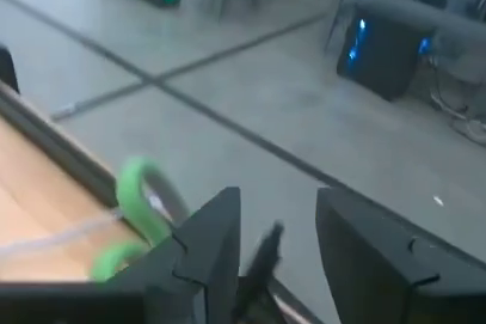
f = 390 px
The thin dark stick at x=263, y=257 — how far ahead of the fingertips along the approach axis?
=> 0.070 m
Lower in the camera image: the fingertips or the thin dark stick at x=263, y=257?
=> the thin dark stick at x=263, y=257
